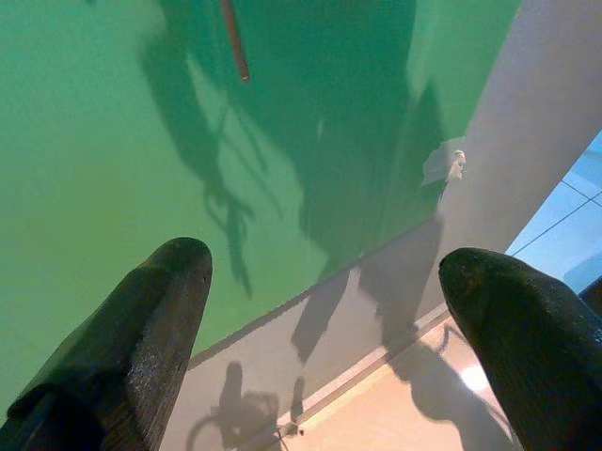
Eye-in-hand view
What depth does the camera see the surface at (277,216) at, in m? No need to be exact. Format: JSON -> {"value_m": 0.25}
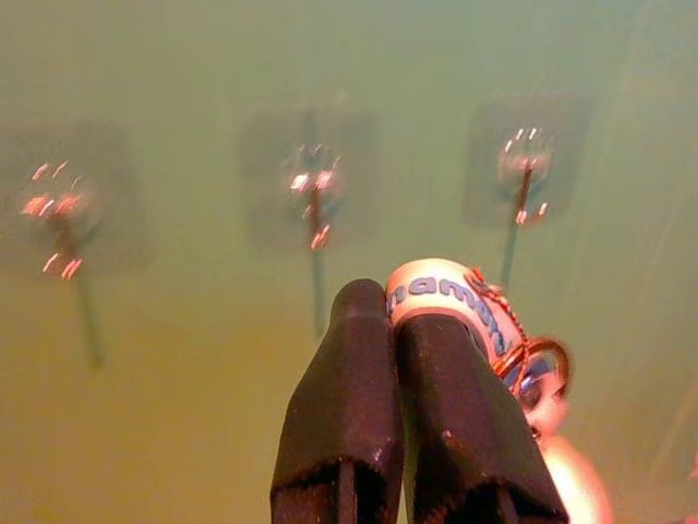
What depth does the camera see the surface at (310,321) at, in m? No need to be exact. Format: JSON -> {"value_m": 0.21}
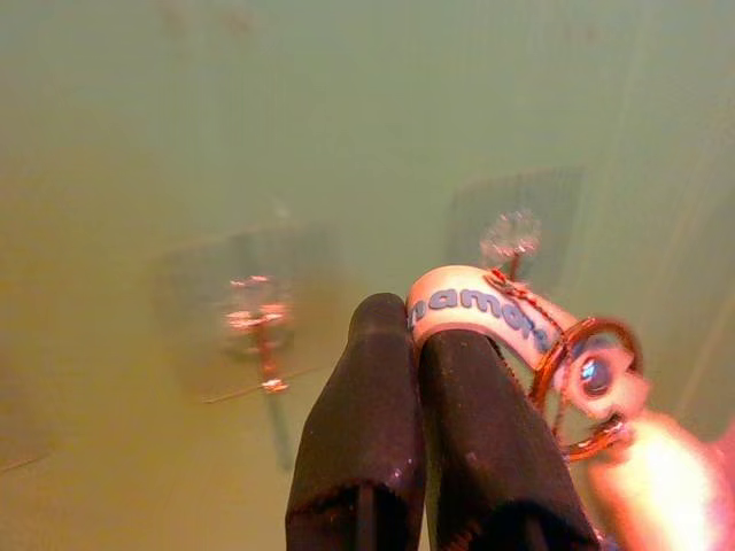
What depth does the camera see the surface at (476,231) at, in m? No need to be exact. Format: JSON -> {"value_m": 0.18}
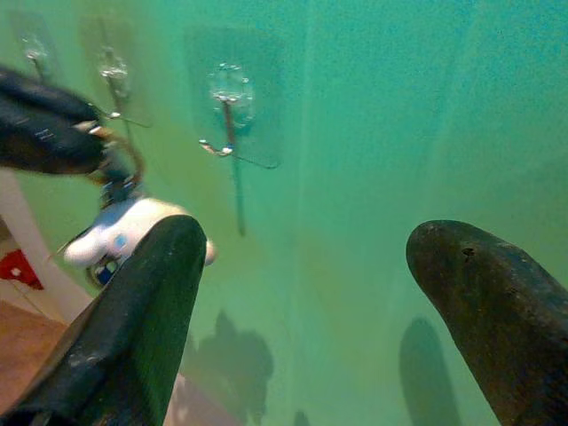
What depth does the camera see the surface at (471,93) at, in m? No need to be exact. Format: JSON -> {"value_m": 0.09}
